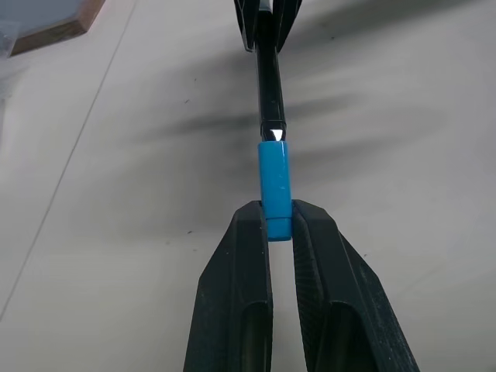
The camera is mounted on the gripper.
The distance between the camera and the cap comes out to 100 mm.
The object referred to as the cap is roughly 34 mm long.
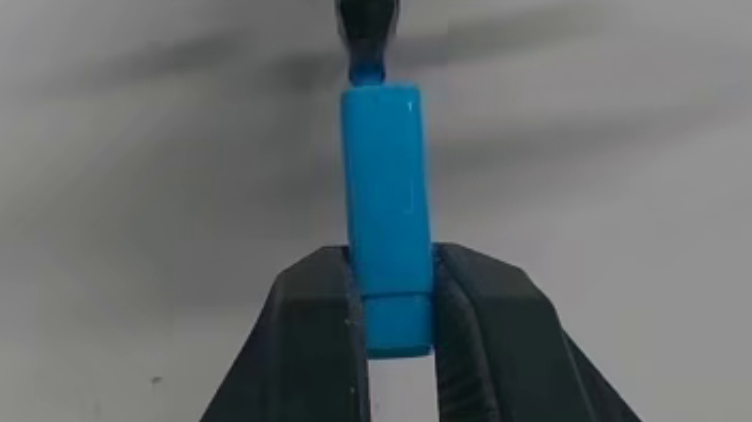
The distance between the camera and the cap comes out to 101 mm.
